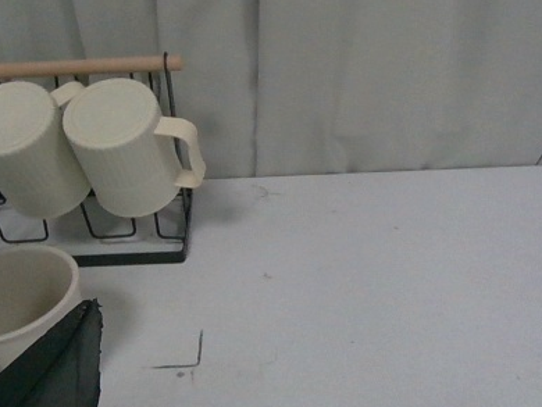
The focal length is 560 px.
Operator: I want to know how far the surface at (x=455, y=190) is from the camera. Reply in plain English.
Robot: It's about 24.0 inches away.
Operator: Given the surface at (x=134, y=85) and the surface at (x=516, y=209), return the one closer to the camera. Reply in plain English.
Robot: Closer: the surface at (x=134, y=85)
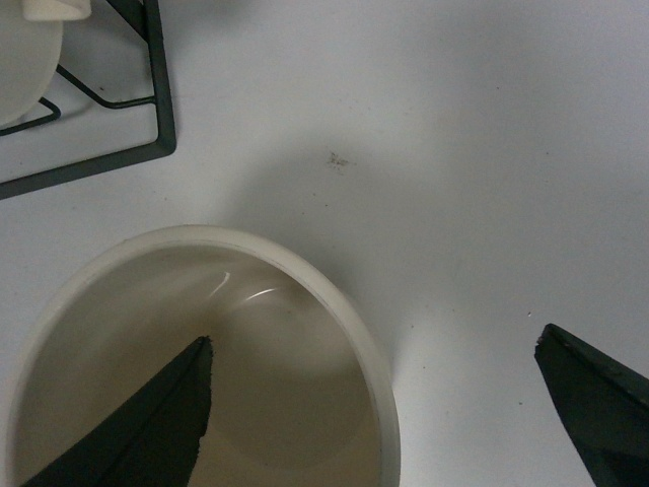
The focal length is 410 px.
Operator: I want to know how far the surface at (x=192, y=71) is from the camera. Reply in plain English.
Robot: It's about 7.9 inches away.
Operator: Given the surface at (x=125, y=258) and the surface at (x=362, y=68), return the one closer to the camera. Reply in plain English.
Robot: Closer: the surface at (x=125, y=258)
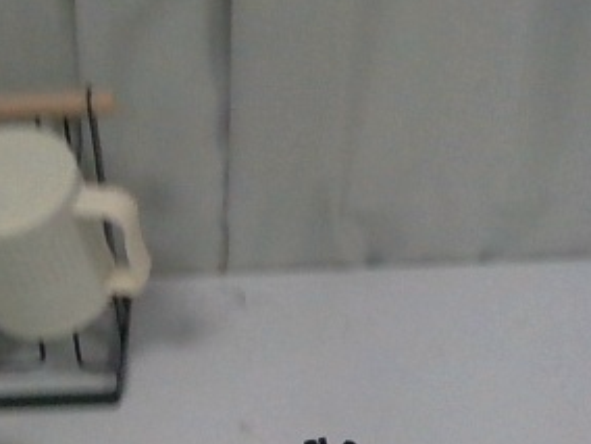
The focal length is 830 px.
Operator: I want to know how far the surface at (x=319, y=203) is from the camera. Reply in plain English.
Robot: It's about 23.4 inches away.
